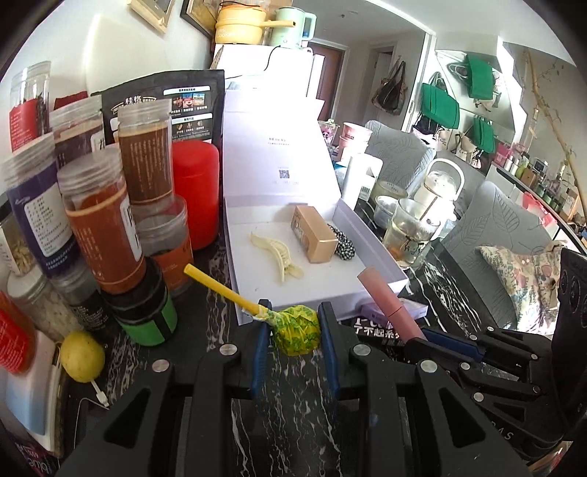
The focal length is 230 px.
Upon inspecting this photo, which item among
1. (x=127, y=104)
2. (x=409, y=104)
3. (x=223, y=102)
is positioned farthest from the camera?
(x=409, y=104)

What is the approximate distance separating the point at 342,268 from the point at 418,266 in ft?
0.572

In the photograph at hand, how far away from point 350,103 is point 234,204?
132.99 inches

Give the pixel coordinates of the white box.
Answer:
(382, 270)

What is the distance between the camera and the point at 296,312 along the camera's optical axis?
106mm

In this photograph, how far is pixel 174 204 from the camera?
0.225 meters

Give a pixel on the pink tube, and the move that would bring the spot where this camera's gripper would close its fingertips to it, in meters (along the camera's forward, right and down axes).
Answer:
(389, 306), offset (0.019, 0.071, 0.008)

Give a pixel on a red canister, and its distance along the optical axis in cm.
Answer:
[196,191], 26.8 cm

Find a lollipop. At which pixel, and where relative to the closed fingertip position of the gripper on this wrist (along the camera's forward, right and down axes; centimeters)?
(297, 328), offset (-3.0, 0.3, 0.3)

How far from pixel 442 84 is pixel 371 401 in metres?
2.362

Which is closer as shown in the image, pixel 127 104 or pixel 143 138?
pixel 143 138

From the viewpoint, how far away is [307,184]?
0.409 m

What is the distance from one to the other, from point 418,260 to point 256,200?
1.123 feet

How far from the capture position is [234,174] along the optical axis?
1.212 ft

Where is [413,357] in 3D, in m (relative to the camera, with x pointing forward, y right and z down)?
(0.128, 0.085, 0.077)

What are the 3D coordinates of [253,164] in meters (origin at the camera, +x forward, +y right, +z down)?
(0.386, -0.071, -0.152)

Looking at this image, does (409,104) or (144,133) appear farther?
(409,104)

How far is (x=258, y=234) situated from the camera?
38.2 cm

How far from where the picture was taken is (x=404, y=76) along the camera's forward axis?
60.66 inches

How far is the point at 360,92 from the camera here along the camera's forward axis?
8.343ft

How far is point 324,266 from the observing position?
13.80 inches

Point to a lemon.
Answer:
(83, 356)
